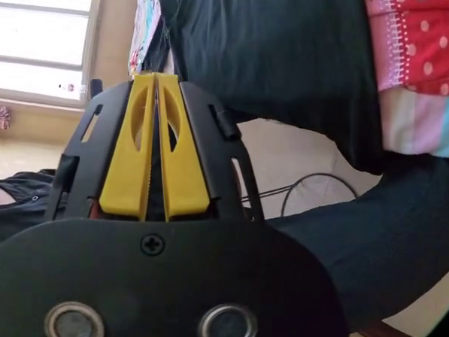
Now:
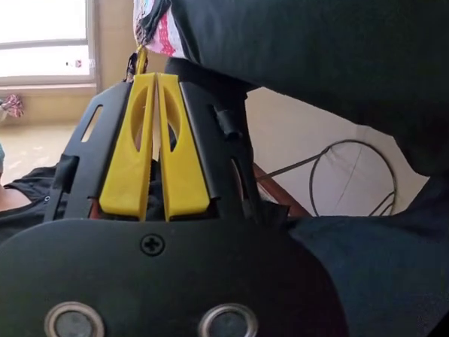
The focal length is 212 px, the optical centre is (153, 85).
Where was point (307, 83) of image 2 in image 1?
[259, 96]
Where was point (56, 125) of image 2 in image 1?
[40, 143]
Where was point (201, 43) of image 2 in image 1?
[191, 71]
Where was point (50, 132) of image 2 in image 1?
[32, 149]
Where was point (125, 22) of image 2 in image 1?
[122, 54]
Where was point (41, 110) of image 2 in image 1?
[28, 127]
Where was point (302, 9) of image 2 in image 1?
[256, 49]
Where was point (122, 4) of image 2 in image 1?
[121, 38]
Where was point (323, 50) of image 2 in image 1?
[266, 72]
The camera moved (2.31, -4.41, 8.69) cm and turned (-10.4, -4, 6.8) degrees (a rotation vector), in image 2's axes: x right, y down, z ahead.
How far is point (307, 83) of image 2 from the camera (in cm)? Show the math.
Same point in image 1: (259, 96)
Lens distortion: too large to triangulate
Depth by eye ~ 13.8 cm
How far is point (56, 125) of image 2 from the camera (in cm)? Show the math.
Same point in image 1: (40, 143)
Lens distortion: too large to triangulate
Depth by eye ~ 163.3 cm
